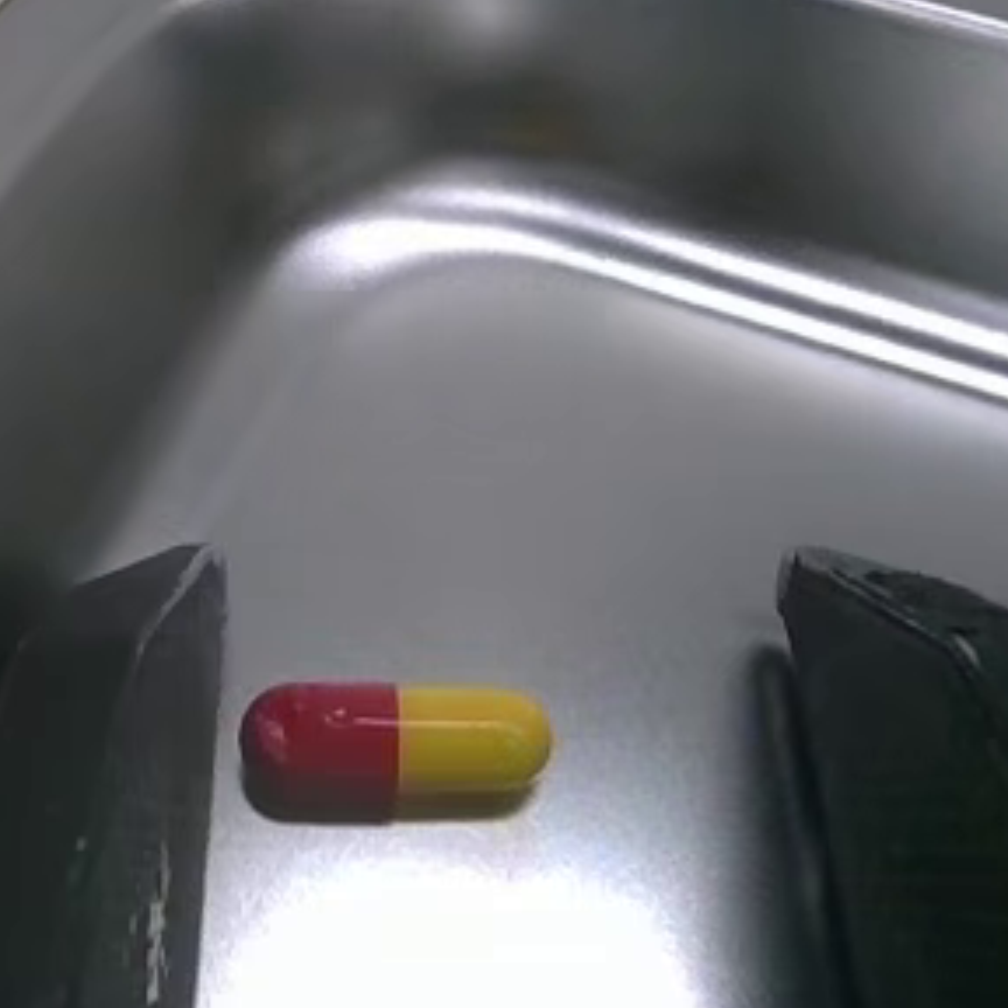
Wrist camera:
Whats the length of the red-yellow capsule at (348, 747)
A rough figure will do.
0.02 meters
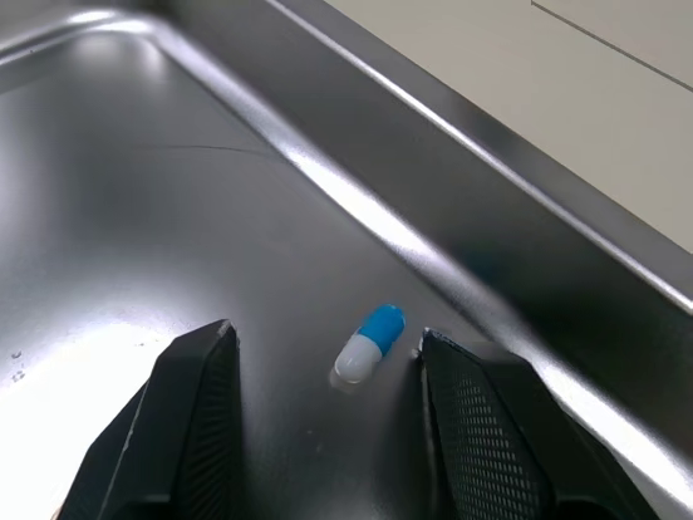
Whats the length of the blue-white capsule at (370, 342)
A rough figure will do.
0.02 meters
